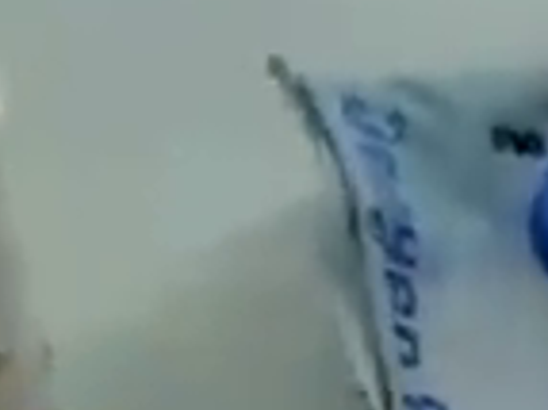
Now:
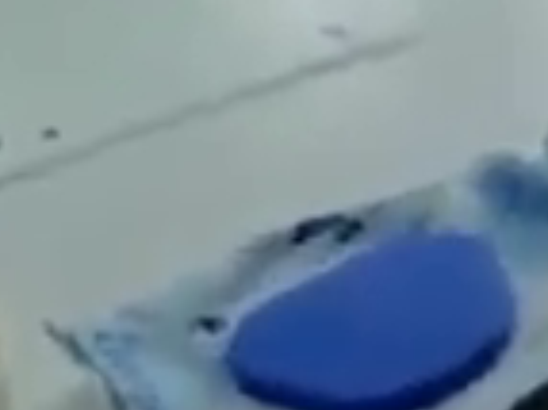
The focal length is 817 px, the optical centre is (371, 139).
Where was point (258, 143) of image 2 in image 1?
out of view
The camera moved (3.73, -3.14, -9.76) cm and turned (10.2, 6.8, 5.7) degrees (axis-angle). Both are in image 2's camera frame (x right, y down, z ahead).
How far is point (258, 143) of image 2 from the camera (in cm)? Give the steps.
In image 1: out of view, so can't triangulate
Depth by eye: about 40.8 cm
